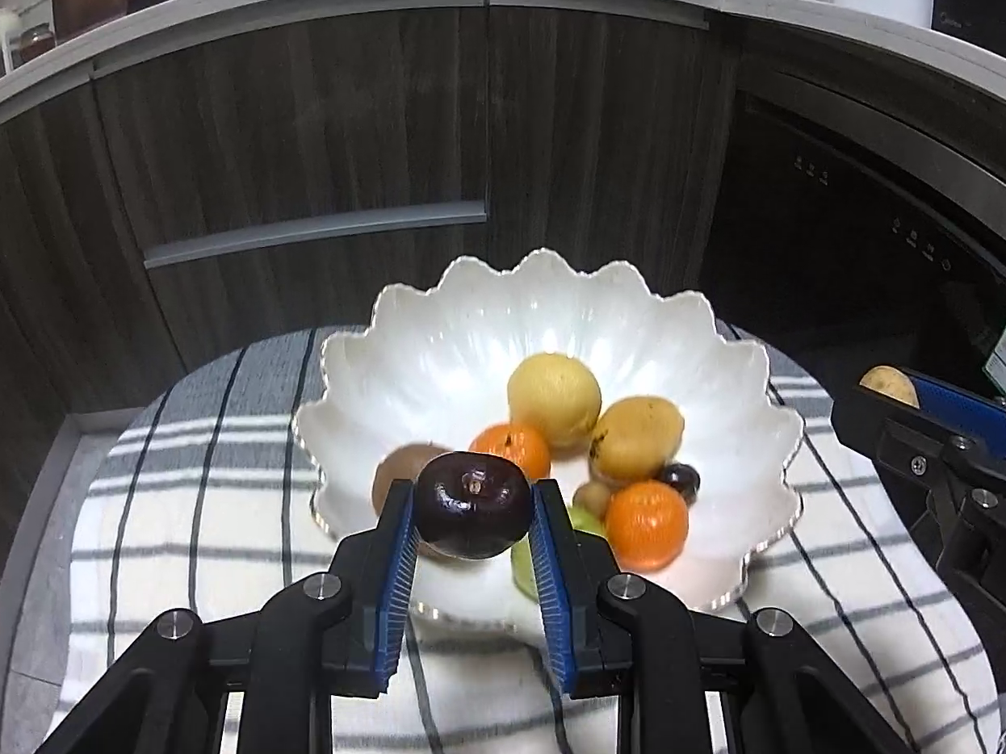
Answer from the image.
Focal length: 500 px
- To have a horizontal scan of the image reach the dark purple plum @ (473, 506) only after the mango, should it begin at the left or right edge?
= right
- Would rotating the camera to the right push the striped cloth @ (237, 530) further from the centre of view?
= yes
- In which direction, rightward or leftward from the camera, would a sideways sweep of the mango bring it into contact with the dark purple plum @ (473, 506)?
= leftward
